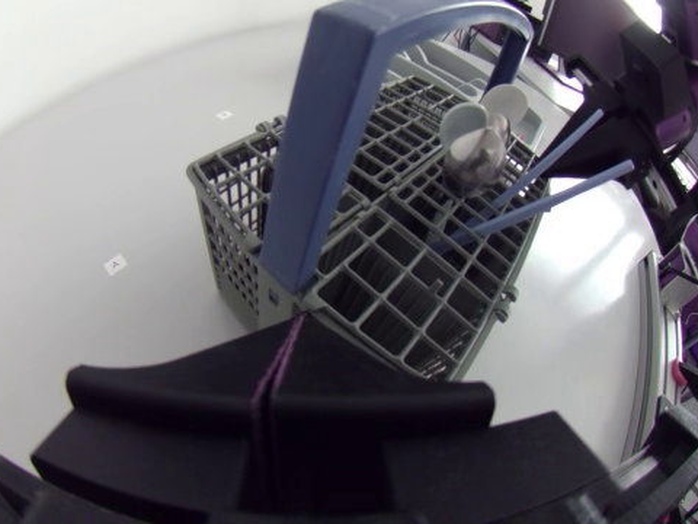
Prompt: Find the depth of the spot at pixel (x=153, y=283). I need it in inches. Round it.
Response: 9

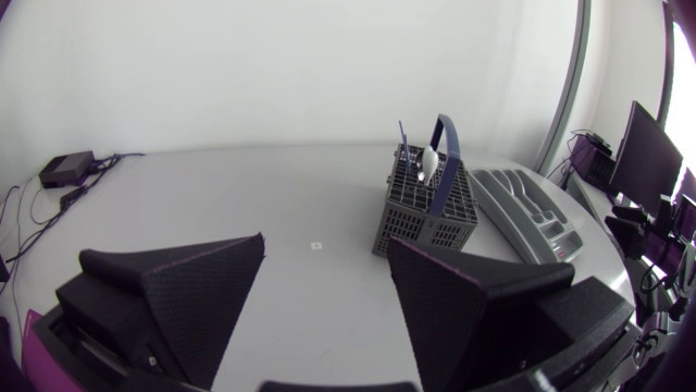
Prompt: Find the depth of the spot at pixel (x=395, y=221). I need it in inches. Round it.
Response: 14

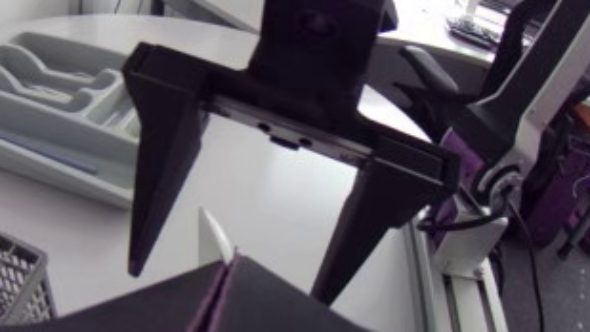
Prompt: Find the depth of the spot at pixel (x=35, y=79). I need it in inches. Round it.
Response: 22

